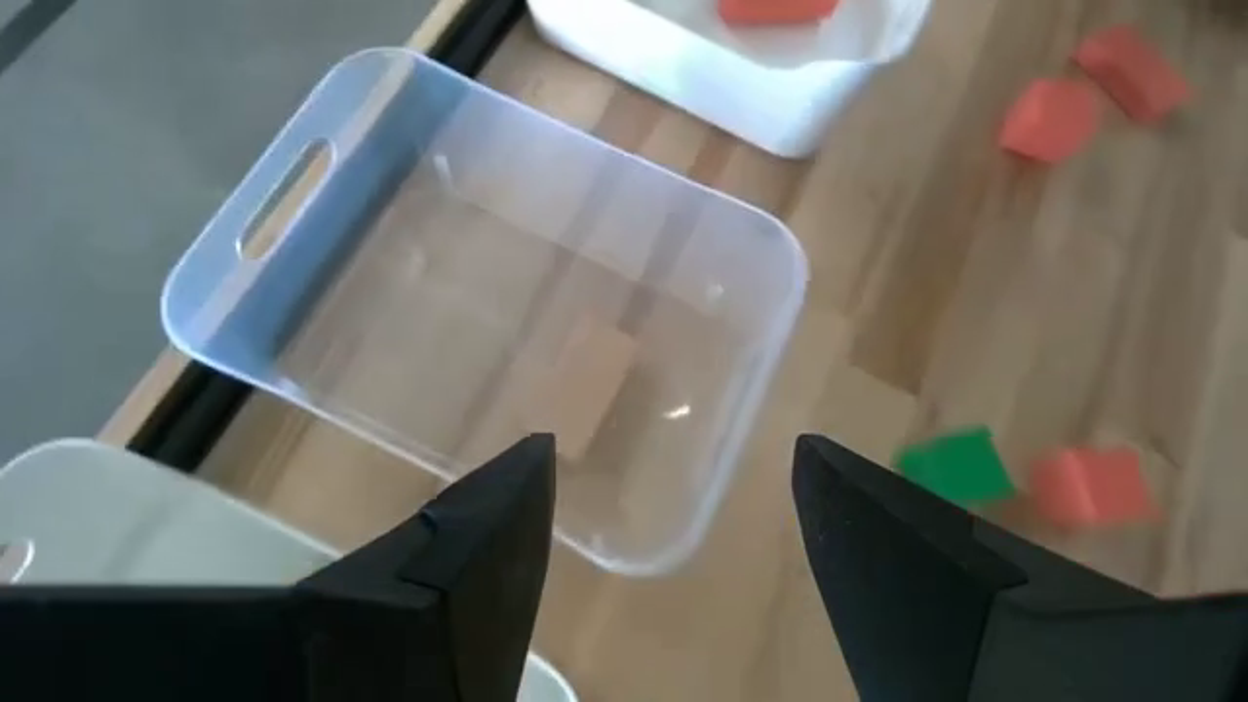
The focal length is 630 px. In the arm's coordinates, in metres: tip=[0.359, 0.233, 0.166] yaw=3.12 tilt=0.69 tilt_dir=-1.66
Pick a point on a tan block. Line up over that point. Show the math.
Tan block: pixel (584, 381)
Spot straight below the gripper: (630, 534)
Offset right in the picture ≈ -0.021 m
Offset up in the picture ≈ 0.064 m
Picture right, in the arm's axes = (cos(yaw), sin(yaw)) = (cos(3.12), sin(3.12)) = (-1.000, 0.022)
Picture up, in the arm's axes = (-sin(yaw), cos(yaw)) = (-0.022, -1.000)
Move = offset right × picture right + offset up × picture up = -0.021 × (-1.000, 0.022) + 0.064 × (-0.022, -1.000) = (0.020, -0.064) m
Goal = tip + move = (0.359, 0.233) + (0.020, -0.064) = (0.379, 0.169) m
Length of the move = √(0.020² + (-0.064)²) = 0.067 m
Lined up before the move (within 0.02 m)? 0.067 ≥ 0.02, so no
